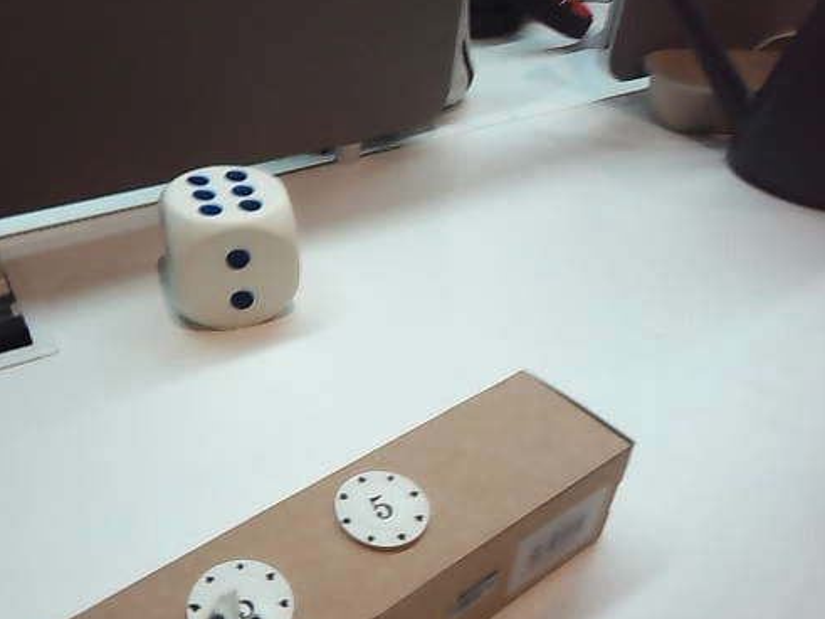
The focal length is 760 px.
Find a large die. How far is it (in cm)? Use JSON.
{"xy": [227, 214], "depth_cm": 47.0}
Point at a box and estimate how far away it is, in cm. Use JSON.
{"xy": [518, 470], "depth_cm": 33.2}
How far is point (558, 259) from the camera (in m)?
0.580
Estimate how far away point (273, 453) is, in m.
0.427
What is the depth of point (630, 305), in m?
0.537
